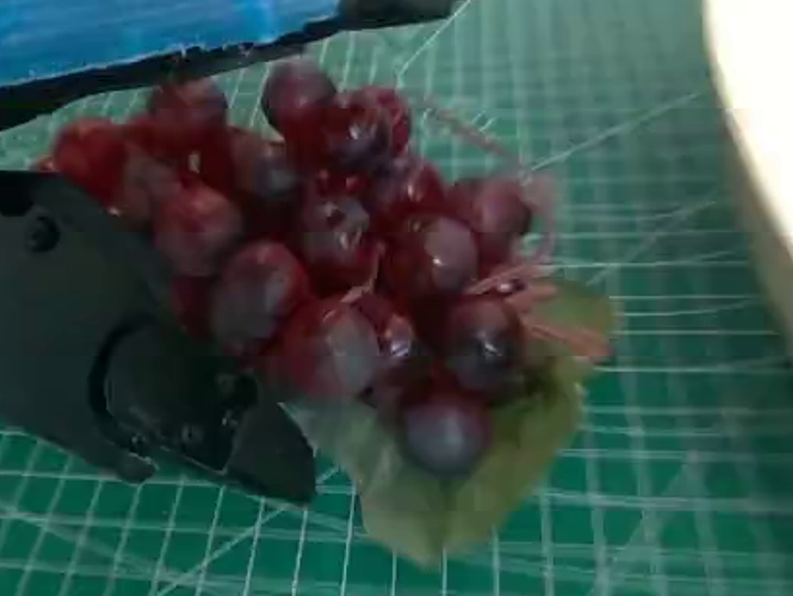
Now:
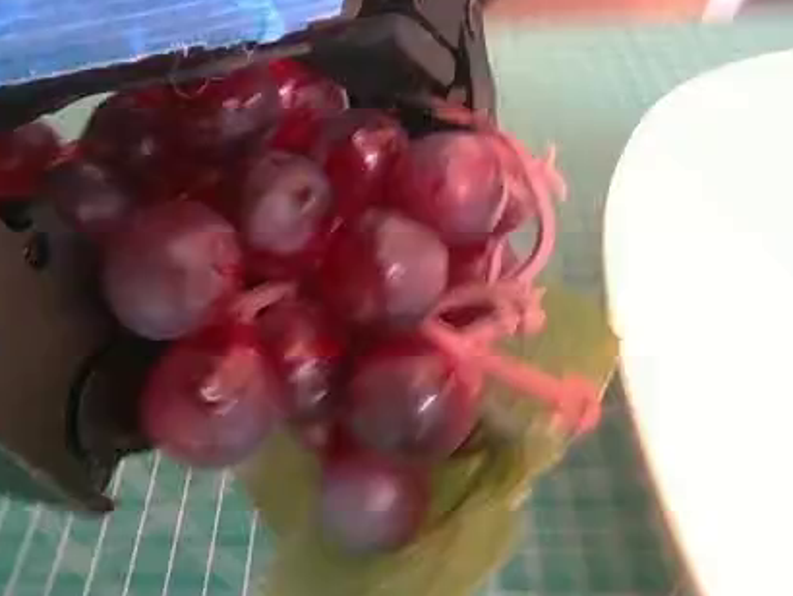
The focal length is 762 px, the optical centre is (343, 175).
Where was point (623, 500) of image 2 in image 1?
[724, 270]
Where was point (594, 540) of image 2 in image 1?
[691, 306]
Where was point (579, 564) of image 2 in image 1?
[673, 326]
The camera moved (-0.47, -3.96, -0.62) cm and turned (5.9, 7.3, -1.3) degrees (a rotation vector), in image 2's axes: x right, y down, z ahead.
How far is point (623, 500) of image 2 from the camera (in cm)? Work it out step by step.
Match in image 1: (724, 270)
Lens distortion: small
Corrected for the turn = (724, 270) rotated by (-5.9, -7.3, 1.3) degrees = (612, 351)
Disparity in y = 351 - 500 = -149 px
Pixels from centre = 351 - 175 = 176 px
Depth = (focal length * move down - pixels from centre * move ahead) / disparity = (762 * (-3.96) - 176 * (-0.62)) / (-149) = (-3017.52 - (-109.12)) / (-149) = -2908.4 / (-149) = 19.5 cm
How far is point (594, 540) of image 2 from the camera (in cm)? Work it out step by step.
Match in image 1: (691, 306)
Lens distortion: small
Corrected for the turn = (691, 306) rotated by (-5.9, -7.3, 1.3) degrees = (582, 387)
Disparity in y = 387 - 540 = -153 px
Pixels from centre = 387 - 175 = 212 px
Depth = (focal length * move down - pixels from centre * move ahead) / disparity = (762 * (-3.96) - 212 * (-0.62)) / (-153) = (-3017.52 - (-131.44)) / (-153) = -2886.08 / (-153) = 18.9 cm
